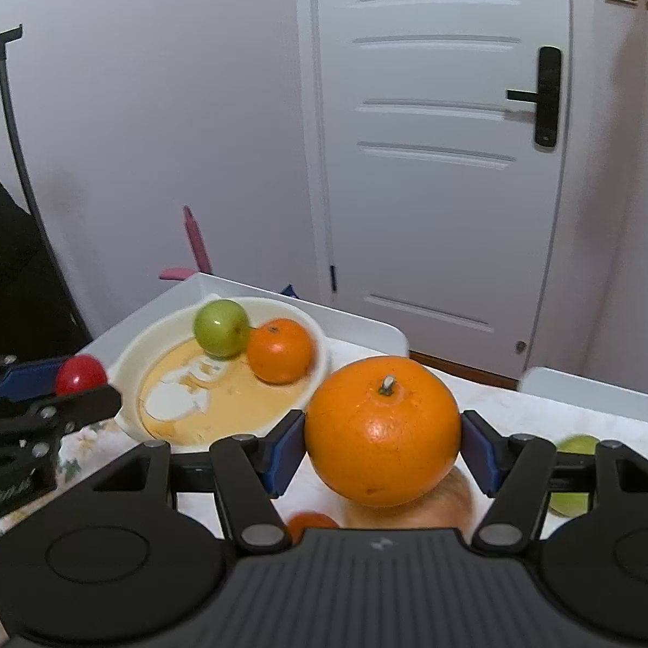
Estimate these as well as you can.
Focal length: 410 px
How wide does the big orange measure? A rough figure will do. 51 millimetres
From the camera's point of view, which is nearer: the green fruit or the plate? the green fruit
